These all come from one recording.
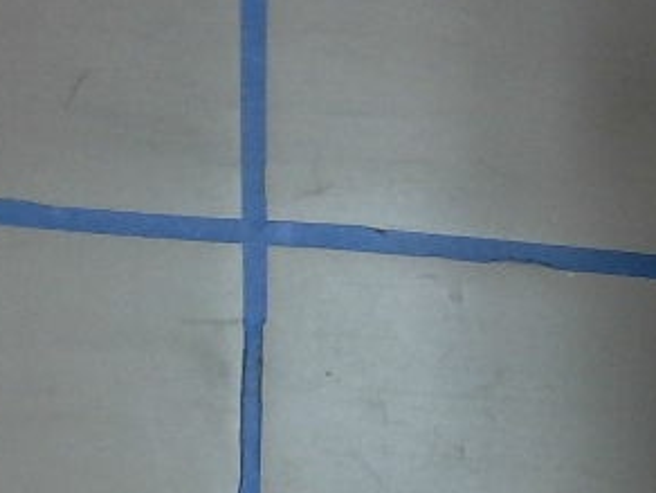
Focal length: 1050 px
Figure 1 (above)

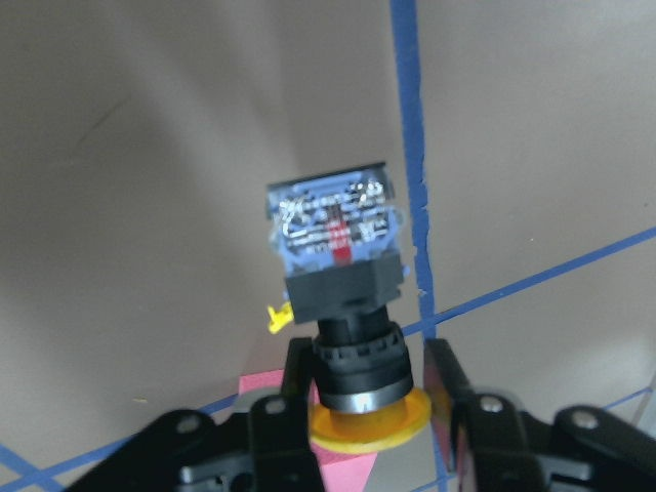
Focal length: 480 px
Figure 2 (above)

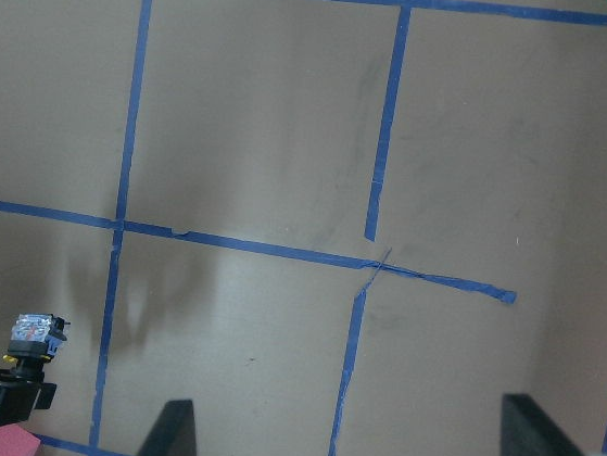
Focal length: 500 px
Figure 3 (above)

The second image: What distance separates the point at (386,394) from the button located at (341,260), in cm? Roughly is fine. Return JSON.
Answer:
{"estimate_cm": 4}
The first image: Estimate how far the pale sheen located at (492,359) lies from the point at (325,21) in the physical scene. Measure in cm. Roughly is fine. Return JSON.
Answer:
{"estimate_cm": 15}
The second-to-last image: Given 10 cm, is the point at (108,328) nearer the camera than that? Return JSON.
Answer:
{"estimate": false}
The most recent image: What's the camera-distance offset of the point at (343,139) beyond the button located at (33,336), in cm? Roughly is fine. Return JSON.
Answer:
{"estimate_cm": 8}
